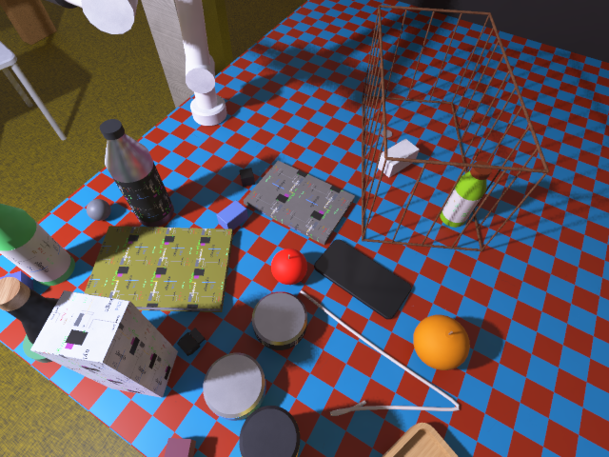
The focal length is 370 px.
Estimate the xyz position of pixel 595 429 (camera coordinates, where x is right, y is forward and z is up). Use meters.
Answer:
(0.407, 0.521, -0.282)

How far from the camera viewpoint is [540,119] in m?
0.884

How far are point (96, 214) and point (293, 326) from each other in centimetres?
41.1

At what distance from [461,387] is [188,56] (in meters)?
0.749

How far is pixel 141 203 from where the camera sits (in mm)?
630

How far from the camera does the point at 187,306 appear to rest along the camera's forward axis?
59.0cm

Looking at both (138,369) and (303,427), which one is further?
(303,427)

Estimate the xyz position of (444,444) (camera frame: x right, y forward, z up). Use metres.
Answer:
(0.185, 0.490, -0.284)

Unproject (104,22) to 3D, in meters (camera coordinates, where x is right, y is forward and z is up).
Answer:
(-0.254, 0.471, 0.261)

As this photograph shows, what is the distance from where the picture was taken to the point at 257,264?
652 mm

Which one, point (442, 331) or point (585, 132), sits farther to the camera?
point (585, 132)

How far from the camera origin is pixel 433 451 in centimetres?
49.9

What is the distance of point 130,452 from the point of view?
119.6cm

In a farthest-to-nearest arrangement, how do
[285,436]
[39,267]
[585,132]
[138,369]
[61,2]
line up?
[585,132], [39,267], [61,2], [138,369], [285,436]

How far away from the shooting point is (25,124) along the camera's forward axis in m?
2.024

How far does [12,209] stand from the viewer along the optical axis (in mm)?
516

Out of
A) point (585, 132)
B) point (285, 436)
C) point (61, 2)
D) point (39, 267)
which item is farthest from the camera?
point (585, 132)

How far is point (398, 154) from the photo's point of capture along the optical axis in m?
0.757

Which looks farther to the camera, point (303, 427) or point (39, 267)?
point (39, 267)

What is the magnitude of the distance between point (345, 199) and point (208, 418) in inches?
17.16

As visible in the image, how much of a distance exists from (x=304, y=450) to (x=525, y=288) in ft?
1.476

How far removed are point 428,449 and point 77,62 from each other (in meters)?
2.787

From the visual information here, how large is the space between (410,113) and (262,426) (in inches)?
29.38
